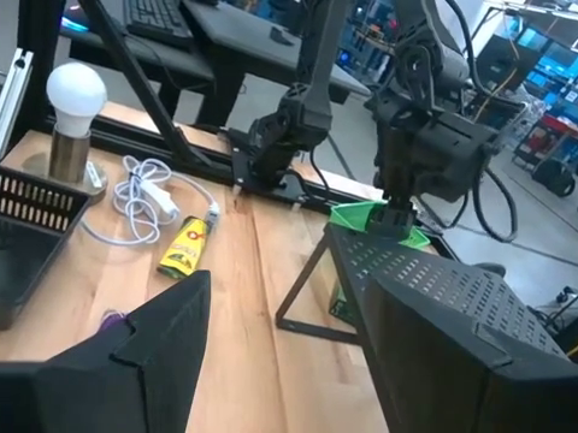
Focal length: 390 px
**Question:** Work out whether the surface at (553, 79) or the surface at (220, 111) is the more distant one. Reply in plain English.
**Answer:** The surface at (553, 79), it's more distant.

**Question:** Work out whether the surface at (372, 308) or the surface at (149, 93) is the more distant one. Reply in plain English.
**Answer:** The surface at (149, 93), it's more distant.

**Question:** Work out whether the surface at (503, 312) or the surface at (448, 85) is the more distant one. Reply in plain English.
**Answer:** The surface at (448, 85), it's more distant.

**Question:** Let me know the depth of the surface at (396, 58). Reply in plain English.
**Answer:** The camera is 17.7 inches from the surface at (396, 58).

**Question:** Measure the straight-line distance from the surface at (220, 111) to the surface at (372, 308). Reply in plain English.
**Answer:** That's roughly 36.8 inches.

